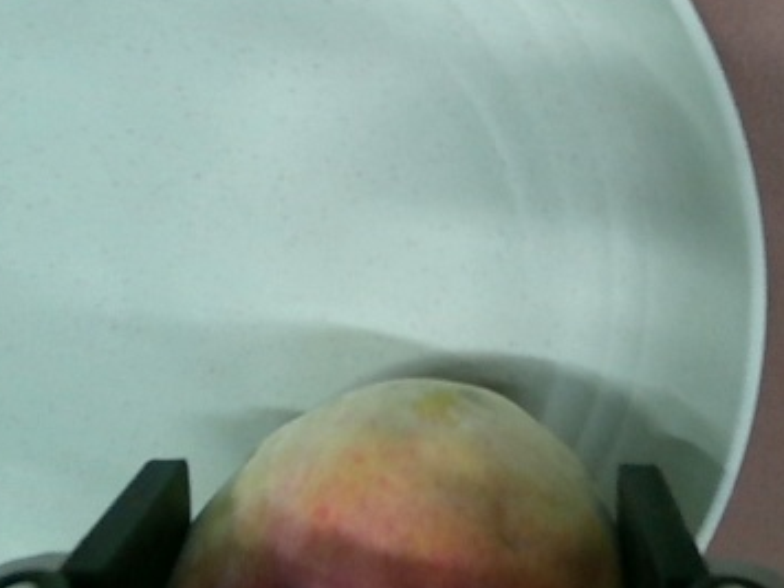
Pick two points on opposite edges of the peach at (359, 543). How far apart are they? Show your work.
Real size ≈ 6.7 cm
Endpoints: (188, 543), (613, 543)
Size in pixels = 613 - 188 = 425 px
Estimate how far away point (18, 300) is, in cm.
17.3
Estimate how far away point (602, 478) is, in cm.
17.1
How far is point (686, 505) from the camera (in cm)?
16.3
